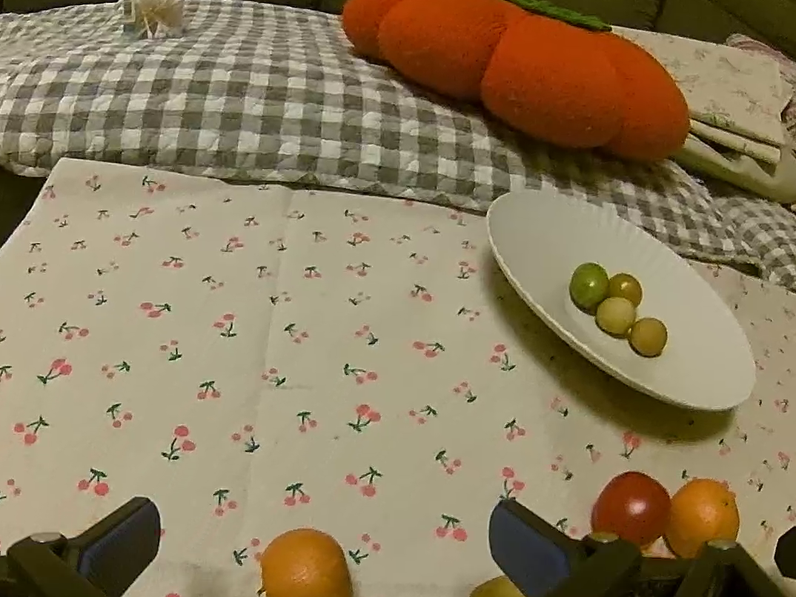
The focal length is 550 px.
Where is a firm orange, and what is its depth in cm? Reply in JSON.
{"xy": [304, 571], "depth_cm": 17.2}
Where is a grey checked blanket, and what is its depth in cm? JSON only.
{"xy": [264, 93], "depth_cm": 39.1}
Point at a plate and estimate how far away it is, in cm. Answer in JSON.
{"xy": [539, 230], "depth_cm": 35.9}
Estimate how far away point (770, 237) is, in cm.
48.2
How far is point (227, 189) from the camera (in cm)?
38.6
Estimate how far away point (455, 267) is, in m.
0.351
